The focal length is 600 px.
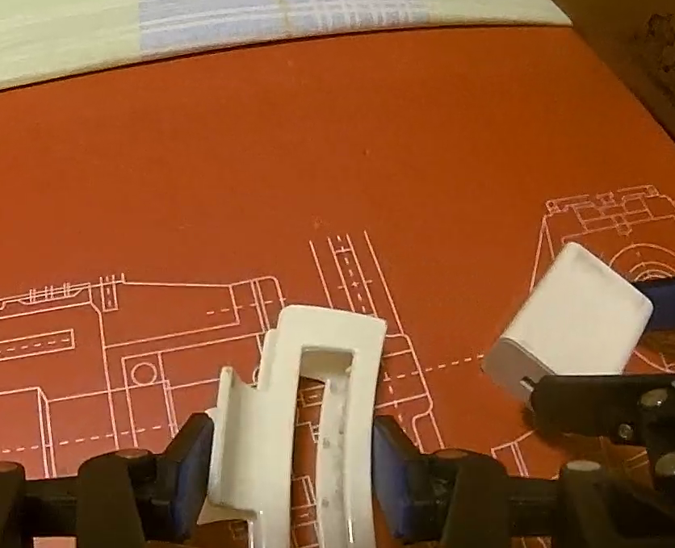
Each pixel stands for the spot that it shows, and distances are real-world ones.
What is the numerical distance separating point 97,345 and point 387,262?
4.13 inches

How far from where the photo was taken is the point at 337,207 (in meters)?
0.227

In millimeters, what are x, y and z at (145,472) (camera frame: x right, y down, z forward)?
(-35, 36, 102)

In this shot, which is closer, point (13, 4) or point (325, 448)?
point (325, 448)

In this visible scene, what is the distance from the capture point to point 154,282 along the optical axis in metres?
0.200

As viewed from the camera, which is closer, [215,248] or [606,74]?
[215,248]

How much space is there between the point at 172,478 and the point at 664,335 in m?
0.197

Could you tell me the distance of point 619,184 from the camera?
10.08 inches

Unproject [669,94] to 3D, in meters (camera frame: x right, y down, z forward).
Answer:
(0.175, -0.093, 0.271)

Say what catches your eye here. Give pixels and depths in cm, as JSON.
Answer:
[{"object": "orange-red printed sheet", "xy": [67, 171], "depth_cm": 21.9}]

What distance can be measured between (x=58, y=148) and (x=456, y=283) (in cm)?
16.7

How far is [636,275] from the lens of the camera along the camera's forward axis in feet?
0.753

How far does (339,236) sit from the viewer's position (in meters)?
0.220

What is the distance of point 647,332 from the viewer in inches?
8.48

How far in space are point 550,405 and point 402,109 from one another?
14.7 cm

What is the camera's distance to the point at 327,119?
251 mm

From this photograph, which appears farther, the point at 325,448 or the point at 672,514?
the point at 325,448

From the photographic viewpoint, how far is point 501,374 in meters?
0.191
